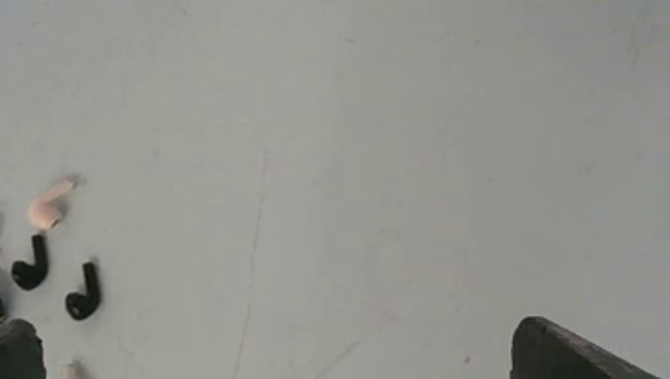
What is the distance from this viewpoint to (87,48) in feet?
1.471

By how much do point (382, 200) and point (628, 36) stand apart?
12.2 cm

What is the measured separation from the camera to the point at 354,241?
36.3 cm

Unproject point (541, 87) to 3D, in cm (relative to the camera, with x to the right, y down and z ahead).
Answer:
(8.7, -4.3, 34.9)

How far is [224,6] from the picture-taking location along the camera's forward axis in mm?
420

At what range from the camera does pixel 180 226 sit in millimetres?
398

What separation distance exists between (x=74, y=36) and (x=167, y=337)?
187 millimetres

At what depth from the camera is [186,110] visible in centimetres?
41.3

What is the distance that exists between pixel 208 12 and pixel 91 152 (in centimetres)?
9.9

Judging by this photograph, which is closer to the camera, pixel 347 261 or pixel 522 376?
pixel 522 376

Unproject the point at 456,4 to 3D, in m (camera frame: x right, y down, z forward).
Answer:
(0.054, -0.083, 0.372)

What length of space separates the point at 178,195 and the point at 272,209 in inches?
2.16

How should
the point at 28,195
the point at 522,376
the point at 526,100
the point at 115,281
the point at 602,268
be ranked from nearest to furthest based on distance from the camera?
the point at 522,376, the point at 602,268, the point at 526,100, the point at 115,281, the point at 28,195

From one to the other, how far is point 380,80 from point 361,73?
10 mm

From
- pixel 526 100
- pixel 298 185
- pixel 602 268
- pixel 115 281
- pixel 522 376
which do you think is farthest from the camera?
pixel 115 281

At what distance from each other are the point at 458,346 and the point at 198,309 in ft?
0.419

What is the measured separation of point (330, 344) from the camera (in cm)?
35.5

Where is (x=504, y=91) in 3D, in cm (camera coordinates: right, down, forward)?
(7.2, -4.2, 35.4)

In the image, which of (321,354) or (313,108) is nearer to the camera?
(321,354)

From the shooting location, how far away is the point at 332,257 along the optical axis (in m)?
0.365

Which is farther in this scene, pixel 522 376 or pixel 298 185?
pixel 298 185

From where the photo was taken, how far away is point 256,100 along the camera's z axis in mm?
399

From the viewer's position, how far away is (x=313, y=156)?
0.381m
